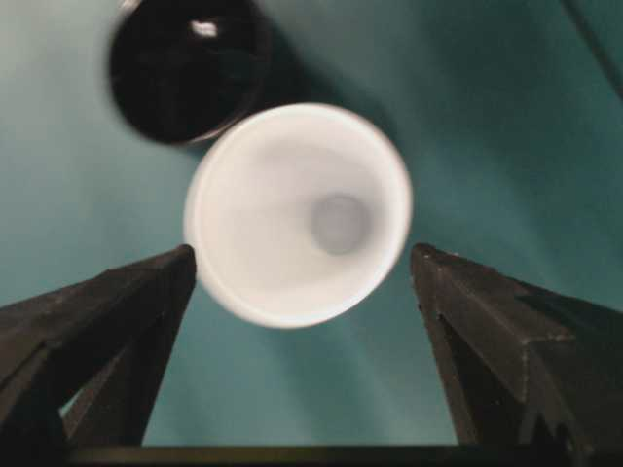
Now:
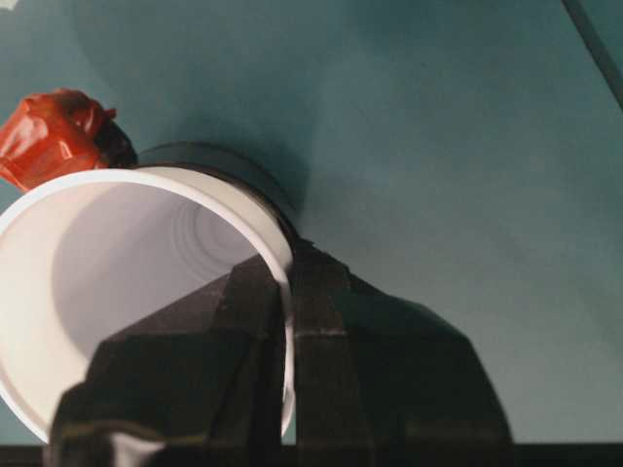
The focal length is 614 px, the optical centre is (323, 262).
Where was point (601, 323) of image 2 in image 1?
[563, 206]
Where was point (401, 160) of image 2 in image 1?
[392, 52]
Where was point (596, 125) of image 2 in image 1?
[546, 27]
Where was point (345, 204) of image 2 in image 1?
[346, 86]
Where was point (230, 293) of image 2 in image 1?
on the gripper
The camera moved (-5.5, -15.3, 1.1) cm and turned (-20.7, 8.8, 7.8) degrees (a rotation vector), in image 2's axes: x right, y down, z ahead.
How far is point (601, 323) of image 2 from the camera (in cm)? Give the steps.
Match in image 1: (563, 206)
Lens distortion: small
Without the rotation = (563, 206) rotated by (20.7, -8.8, -7.8) degrees = (453, -56)
Parallax in y = -56 - 323 = -379 px
Pixels from centre = -56 - 262 = -318 px
Depth = (focal length * move down - pixels from centre * move ahead) / parallax = (614 * (-15.3) - (-318) * 1.1) / (-379) = (-9394.2 - (-349.8)) / (-379) = -9044.4 / (-379) = 23.9 cm
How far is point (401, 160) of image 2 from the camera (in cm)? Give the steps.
Match in image 1: (392, 52)
Lens distortion: small
Without the rotation = (392, 52) rotated by (20.7, -8.8, -7.8) degrees = (248, -247)
Parallax in y = -247 - 160 = -407 px
Pixels from centre = -247 - 262 = -509 px
Depth = (focal length * move down - pixels from centre * move ahead) / parallax = (614 * (-15.3) - (-509) * 1.1) / (-407) = (-9394.2 - (-559.9)) / (-407) = -8834.3 / (-407) = 21.7 cm
